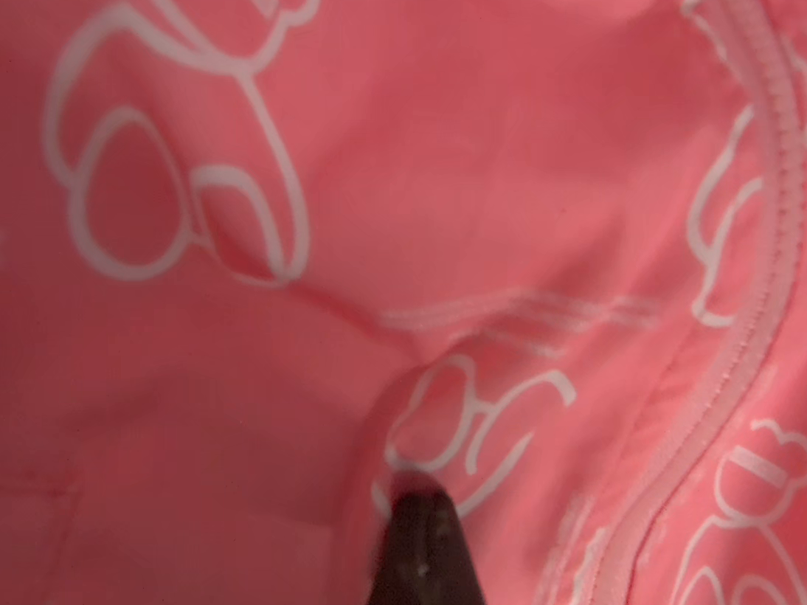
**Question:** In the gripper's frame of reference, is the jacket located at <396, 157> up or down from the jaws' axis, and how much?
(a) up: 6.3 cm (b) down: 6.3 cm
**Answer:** a

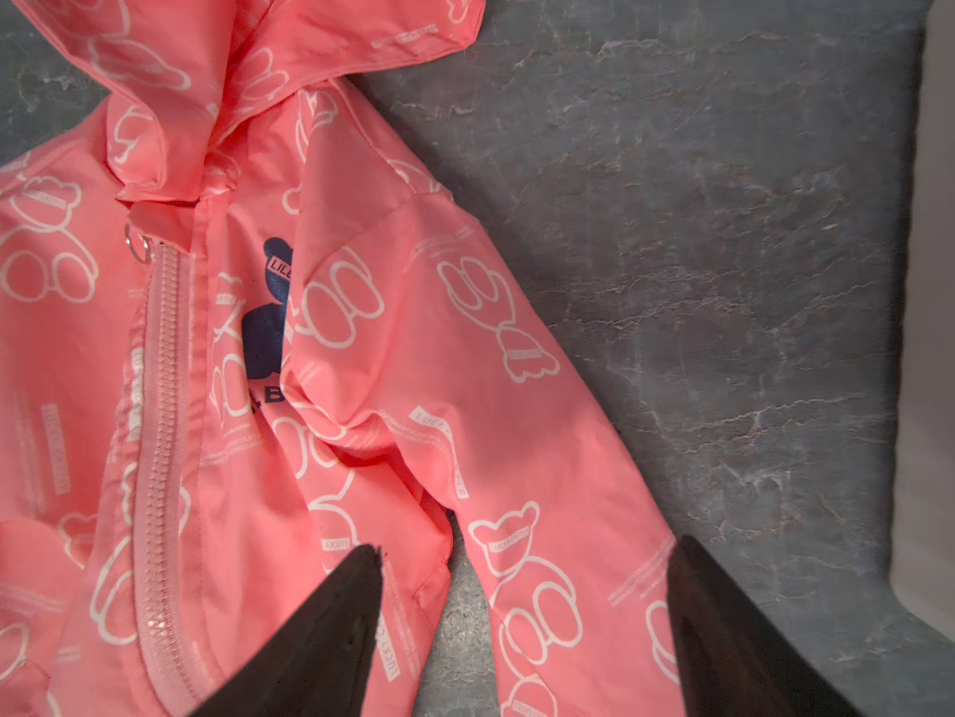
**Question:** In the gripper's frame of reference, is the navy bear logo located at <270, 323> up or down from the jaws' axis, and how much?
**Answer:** Up: 1.0 cm

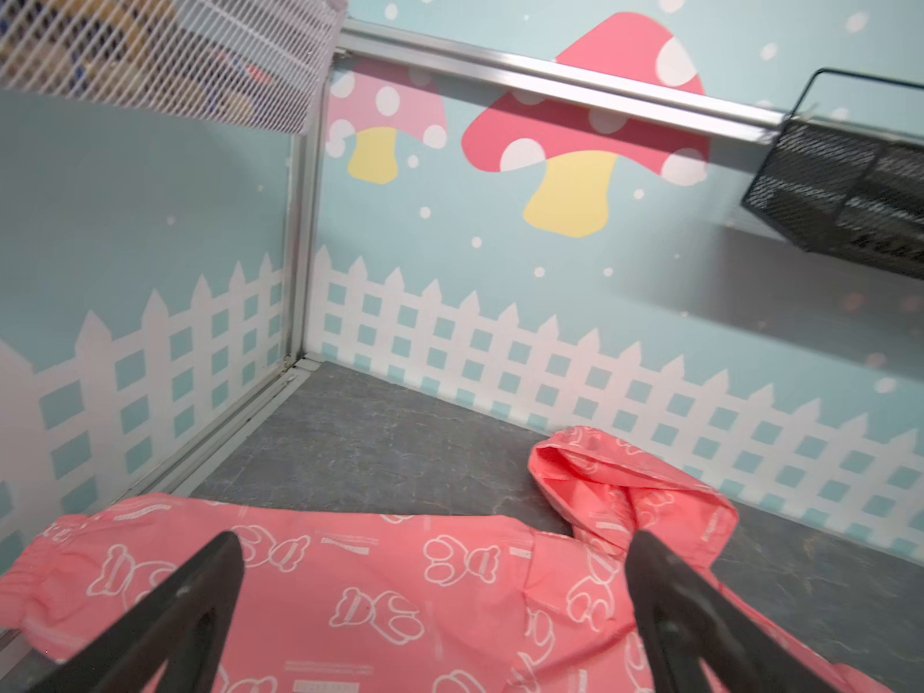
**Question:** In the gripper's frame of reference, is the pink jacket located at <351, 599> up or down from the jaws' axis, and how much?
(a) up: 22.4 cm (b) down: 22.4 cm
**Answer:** b

